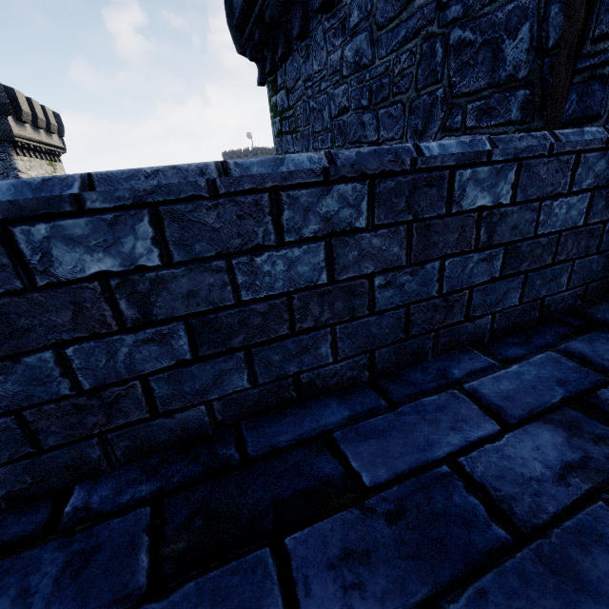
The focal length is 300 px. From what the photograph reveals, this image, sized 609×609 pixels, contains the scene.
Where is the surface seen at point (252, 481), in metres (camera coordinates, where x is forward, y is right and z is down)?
(1.07, -0.18, 0.62)

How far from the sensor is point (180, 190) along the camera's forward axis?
92 cm

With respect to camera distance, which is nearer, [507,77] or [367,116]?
[507,77]

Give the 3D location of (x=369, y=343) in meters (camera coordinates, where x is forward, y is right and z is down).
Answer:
(1.40, 0.30, 0.18)

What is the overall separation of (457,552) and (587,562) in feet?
0.99

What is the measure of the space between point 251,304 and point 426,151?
2.95 ft

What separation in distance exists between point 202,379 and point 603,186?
7.24ft

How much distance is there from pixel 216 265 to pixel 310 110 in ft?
19.8

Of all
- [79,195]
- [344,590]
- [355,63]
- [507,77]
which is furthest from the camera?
[355,63]

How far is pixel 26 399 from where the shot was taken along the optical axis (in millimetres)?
971

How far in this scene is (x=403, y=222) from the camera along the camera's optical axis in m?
1.24

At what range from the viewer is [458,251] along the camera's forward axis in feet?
4.59

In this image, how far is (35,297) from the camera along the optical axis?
886 millimetres

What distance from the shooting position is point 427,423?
1216 mm

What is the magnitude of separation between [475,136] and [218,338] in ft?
10.0

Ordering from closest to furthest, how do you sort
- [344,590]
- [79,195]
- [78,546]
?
[344,590]
[79,195]
[78,546]

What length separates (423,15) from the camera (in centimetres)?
305

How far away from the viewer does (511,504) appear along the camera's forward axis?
91cm

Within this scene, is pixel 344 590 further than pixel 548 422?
No

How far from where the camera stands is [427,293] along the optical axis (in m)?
1.42

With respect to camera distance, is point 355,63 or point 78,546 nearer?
point 78,546

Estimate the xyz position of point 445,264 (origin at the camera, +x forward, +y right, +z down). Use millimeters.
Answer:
(1398, 649, -186)

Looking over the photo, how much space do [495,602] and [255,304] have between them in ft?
3.36
